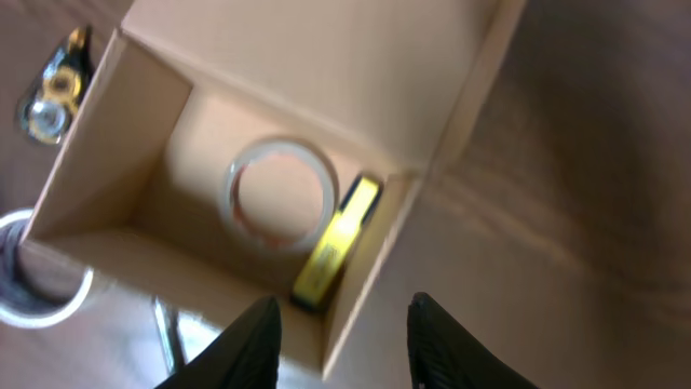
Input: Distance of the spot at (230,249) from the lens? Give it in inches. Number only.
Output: 11.6
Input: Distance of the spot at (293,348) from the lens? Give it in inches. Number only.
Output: 8.4
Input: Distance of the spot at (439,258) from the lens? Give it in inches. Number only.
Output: 11.8
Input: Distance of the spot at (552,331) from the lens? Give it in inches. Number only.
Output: 12.0
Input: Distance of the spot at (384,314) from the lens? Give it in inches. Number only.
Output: 11.8
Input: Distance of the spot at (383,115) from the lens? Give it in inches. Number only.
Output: 8.0
